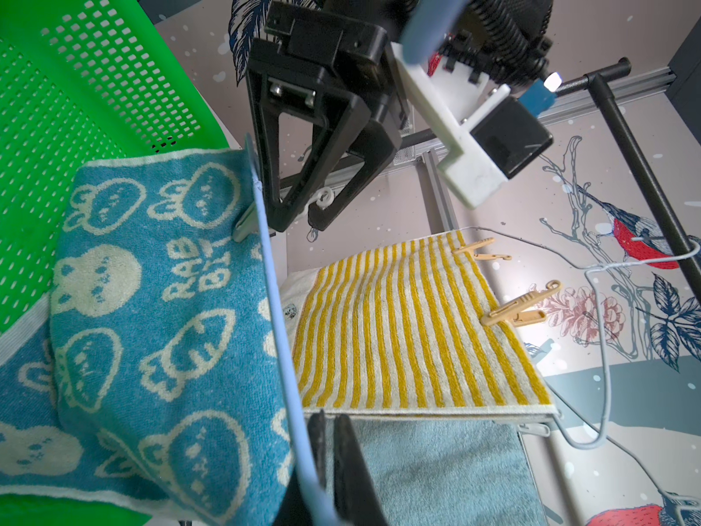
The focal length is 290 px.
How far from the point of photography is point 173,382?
6.46 inches

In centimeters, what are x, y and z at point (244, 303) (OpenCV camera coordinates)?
(-6.6, 2.3, 17.8)

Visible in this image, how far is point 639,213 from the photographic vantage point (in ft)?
2.168

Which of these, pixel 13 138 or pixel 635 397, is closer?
pixel 13 138

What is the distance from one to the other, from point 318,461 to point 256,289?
0.408 feet

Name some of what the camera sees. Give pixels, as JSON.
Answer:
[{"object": "blue hanger", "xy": [275, 319]}]

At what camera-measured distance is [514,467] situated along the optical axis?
34.6 centimetres

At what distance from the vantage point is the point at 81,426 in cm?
18.0

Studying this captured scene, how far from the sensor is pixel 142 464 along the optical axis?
160 mm

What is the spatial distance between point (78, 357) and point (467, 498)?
0.385 meters

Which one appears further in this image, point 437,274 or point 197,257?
point 437,274

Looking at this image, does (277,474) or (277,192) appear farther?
(277,192)

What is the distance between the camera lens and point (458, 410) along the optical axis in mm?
253

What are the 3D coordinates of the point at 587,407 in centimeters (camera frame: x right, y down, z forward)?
(42.7, 24.4, 56.9)

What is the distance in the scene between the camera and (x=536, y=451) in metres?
0.562

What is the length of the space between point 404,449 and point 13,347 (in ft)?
1.335

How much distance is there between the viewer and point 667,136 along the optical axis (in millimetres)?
693

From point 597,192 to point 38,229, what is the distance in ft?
3.067
